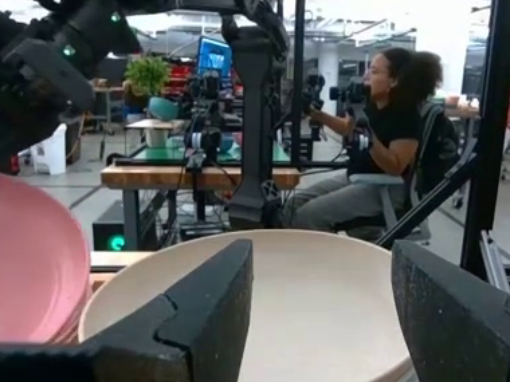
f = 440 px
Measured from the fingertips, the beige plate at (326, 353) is 17 centimetres away.
